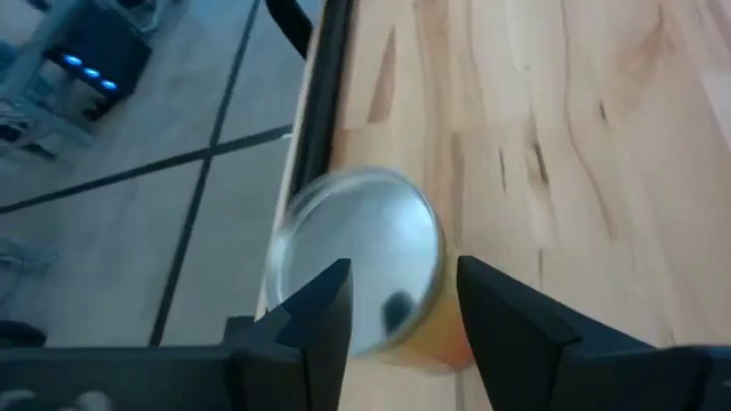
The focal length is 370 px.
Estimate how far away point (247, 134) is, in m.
1.83
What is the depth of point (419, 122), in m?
0.26
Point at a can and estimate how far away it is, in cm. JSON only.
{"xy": [361, 218], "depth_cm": 13.0}
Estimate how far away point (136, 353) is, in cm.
3.5
